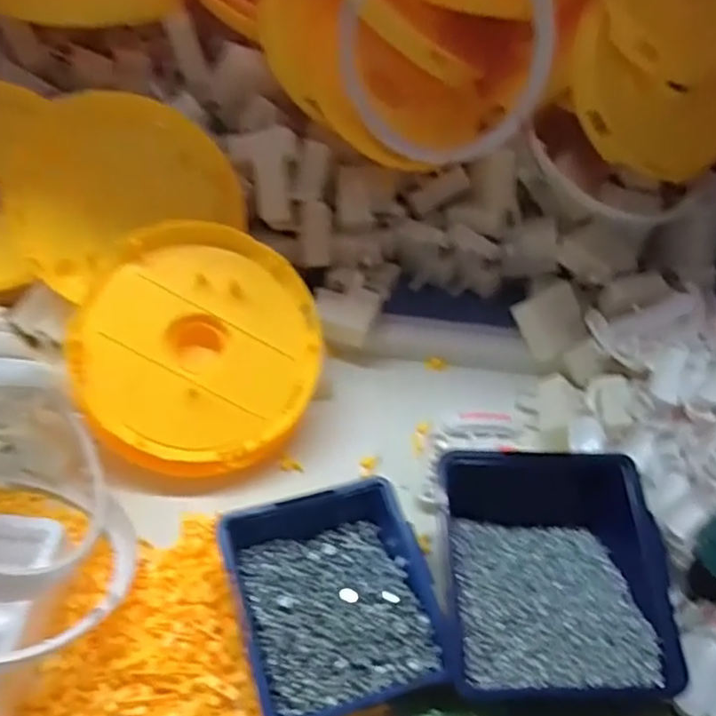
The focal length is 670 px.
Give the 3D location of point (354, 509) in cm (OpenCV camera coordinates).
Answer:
(-0.3, 10.6, 45.7)

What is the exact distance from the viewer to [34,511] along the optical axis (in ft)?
1.600

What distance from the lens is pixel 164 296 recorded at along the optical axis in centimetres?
53.6

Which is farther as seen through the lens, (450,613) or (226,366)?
(226,366)

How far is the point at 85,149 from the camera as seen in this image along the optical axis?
0.562m

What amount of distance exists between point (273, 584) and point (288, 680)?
65 mm

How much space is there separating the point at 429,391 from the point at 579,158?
0.894 feet

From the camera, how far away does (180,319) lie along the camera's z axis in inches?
21.10

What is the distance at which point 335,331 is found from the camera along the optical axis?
1.995ft

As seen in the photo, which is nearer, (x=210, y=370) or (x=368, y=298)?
(x=210, y=370)

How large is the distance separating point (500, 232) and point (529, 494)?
0.844ft

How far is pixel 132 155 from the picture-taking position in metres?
0.576

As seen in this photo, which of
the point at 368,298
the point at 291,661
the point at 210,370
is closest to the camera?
the point at 291,661

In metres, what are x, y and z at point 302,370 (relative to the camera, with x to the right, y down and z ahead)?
(-0.045, 0.012, 0.540)

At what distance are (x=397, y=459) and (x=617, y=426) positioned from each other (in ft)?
0.587

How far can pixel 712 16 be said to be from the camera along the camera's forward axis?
2.036 feet

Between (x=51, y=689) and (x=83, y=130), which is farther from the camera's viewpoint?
(x=83, y=130)

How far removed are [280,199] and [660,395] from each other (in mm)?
370

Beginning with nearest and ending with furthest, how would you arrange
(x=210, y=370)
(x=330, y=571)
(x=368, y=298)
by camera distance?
(x=330, y=571) < (x=210, y=370) < (x=368, y=298)

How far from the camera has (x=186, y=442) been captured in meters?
0.508

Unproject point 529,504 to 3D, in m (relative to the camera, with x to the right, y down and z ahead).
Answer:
(0.147, 0.126, 0.557)

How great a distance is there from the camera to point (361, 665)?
38.9 cm

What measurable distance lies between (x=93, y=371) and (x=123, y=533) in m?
0.125
